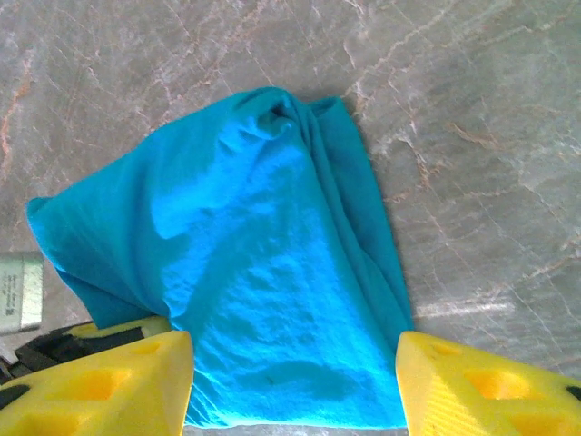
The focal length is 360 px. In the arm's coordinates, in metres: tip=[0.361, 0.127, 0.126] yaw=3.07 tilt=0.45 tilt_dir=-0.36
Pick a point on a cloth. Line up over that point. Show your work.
Cloth: pixel (239, 227)
Going straight down, the gripper lands at: (378, 226)
Offset right in the picture ≈ -0.064 m
Offset up in the picture ≈ -0.001 m
Picture right, in the arm's axes = (cos(yaw), sin(yaw)) = (cos(3.07), sin(3.07)) = (-0.997, 0.072)
Picture up, in the arm's axes = (-sin(yaw), cos(yaw)) = (-0.072, -0.997)
Move = offset right * picture right + offset up * picture up = -0.064 * (-0.997, 0.072) + (-0.001) * (-0.072, -0.997) = (0.064, -0.004) m
New position = tip + move = (0.361, 0.127) + (0.064, -0.004) = (0.425, 0.123) m
Distance to move = sqrt(0.064^2 + (-0.004)^2) = 0.064 m
Lined up before the move (within 0.02 m)? 0.064 >= 0.02, so no
